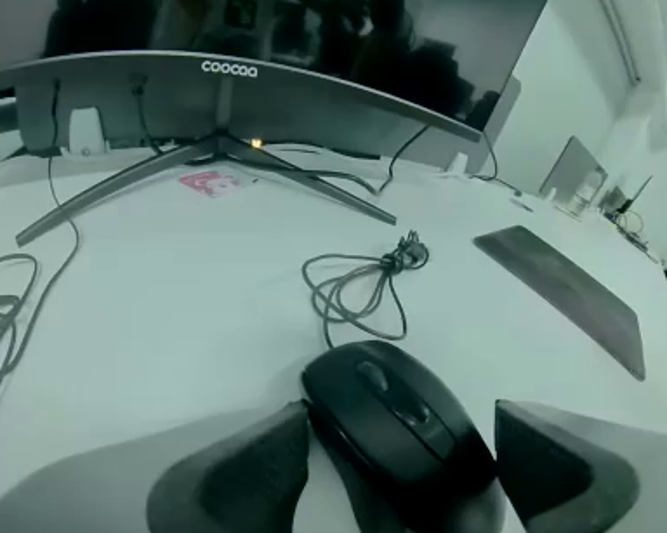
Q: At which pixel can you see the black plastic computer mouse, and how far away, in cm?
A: x=388, y=408, 9.7 centimeters
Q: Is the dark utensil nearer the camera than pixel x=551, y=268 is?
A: I can't tell, because I don't see any dark utensil.
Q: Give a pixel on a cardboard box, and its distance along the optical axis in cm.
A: This photo doesn't show any cardboard box.
